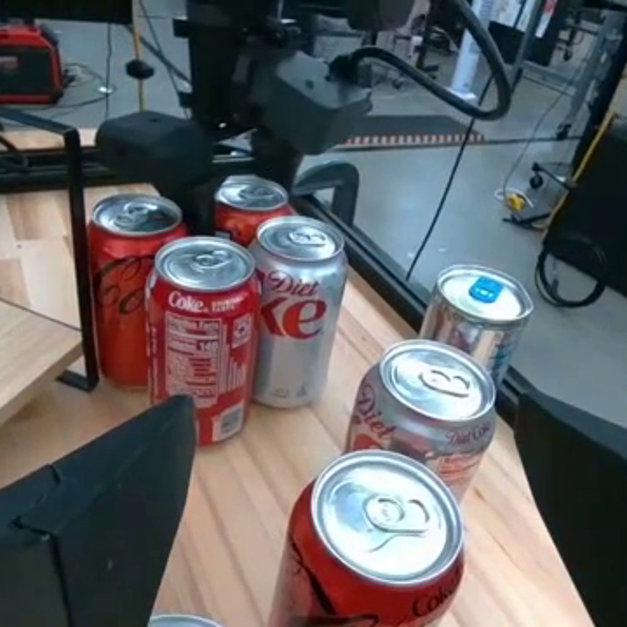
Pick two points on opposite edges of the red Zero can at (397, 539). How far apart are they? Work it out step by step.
True size ≈ 6.1 cm
Edges: (286, 539), (462, 539)
Apparent size = 462 - 286 = 176 px
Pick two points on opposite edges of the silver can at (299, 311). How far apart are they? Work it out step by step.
True size ≈ 12.7 cm
Edges: (298, 216), (300, 404)
Apparent size = sqrt((300 - 298)^2 + (404 - 216)^2) = 188 px
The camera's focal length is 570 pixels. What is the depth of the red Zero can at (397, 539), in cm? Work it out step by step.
Distance from the camera = focal length * true size / apparent size = 570 * 6.1 / 176 = 19.8 cm
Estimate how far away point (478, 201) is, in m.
2.839
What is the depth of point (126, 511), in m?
0.076
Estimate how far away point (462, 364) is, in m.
0.275
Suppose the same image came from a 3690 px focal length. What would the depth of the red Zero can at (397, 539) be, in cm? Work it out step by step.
Distance from the camera = focal length * true size / apparent size = 3690 * 6.1 / 176 = 127.9 cm
